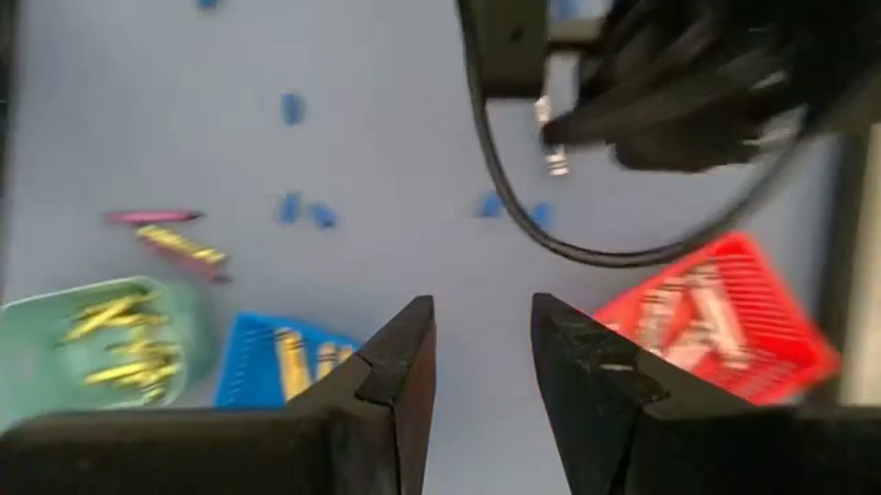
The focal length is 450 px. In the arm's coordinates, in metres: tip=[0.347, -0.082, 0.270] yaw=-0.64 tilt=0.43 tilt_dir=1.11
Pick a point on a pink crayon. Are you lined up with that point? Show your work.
Pink crayon: pixel (139, 217)
Spot straight below the gripper: (479, 286)
Gap right in the image: about -0.303 m
Gap up in the image: about 0.060 m
Image right, in the arm's axes = (cos(yaw), sin(yaw)) = (cos(-0.64), sin(-0.64)) = (0.802, -0.597)
Image up, in the arm's axes = (-sin(yaw), cos(yaw)) = (0.597, 0.802)
Move = gap right * image right + gap up * image up = -0.303 * (0.802, -0.597) + 0.060 * (0.597, 0.802) = (-0.207, 0.229) m
Goal = tip + move = (0.347, -0.082) + (-0.207, 0.229) = (0.140, 0.147) m
Distance to move = sqrt((-0.207)^2 + 0.229^2) = 0.309 m
Lined up (within 0.02 m)? 0.309 >= 0.02, so no
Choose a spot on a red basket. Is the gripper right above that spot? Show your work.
Red basket: pixel (793, 359)
Spot straight below the gripper: (479, 286)
Gap right in the image: about 0.225 m
Gap up in the image: about -0.051 m
Image right, in the arm's axes = (cos(yaw), sin(yaw)) = (cos(-0.64), sin(-0.64)) = (0.802, -0.597)
Image up, in the arm's axes = (-sin(yaw), cos(yaw)) = (0.597, 0.802)
Move = gap right * image right + gap up * image up = 0.225 * (0.802, -0.597) + (-0.051) * (0.597, 0.802) = (0.150, -0.175) m
Goal = tip + move = (0.347, -0.082) + (0.150, -0.175) = (0.497, -0.257) m
Distance to move = sqrt(0.150^2 + (-0.175)^2) = 0.230 m
Lined up (within 0.02 m)? 0.230 >= 0.02, so no
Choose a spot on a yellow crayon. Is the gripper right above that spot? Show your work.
Yellow crayon: pixel (295, 377)
Spot straight below the gripper: (479, 286)
Gap right in the image: about -0.157 m
Gap up in the image: about -0.078 m
Image right, in the arm's axes = (cos(yaw), sin(yaw)) = (cos(-0.64), sin(-0.64)) = (0.802, -0.597)
Image up, in the arm's axes = (-sin(yaw), cos(yaw)) = (0.597, 0.802)
Move = gap right * image right + gap up * image up = -0.157 * (0.802, -0.597) + (-0.078) * (0.597, 0.802) = (-0.172, 0.031) m
Goal = tip + move = (0.347, -0.082) + (-0.172, 0.031) = (0.175, -0.051) m
Distance to move = sqrt((-0.172)^2 + 0.031^2) = 0.175 m
Lined up (within 0.02 m)? 0.175 >= 0.02, so no
